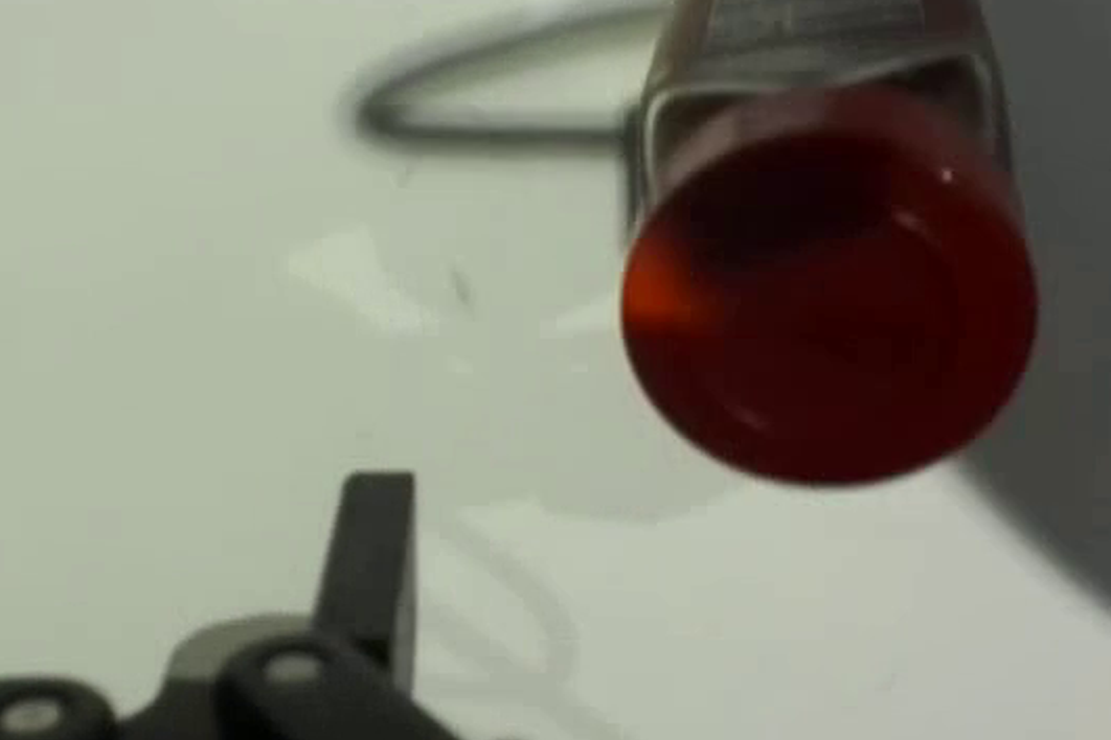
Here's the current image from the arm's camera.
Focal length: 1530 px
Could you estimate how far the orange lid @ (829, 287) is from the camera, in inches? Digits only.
6.3
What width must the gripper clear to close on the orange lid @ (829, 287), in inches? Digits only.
1.7
